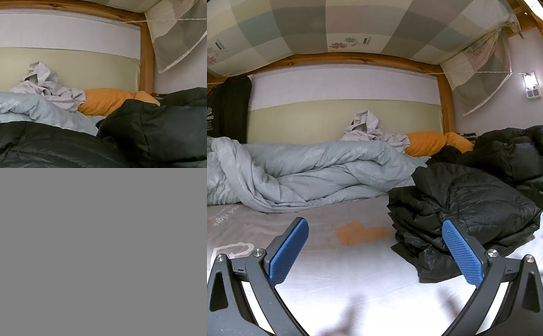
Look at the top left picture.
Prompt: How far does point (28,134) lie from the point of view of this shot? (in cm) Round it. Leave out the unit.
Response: 24

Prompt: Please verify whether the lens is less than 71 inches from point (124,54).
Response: Yes

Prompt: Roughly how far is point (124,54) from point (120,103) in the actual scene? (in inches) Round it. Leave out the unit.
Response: 17

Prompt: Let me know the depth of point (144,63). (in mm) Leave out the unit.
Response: 1203

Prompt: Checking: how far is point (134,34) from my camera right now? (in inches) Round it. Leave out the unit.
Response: 50

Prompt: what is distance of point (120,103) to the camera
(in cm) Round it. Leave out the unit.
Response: 91

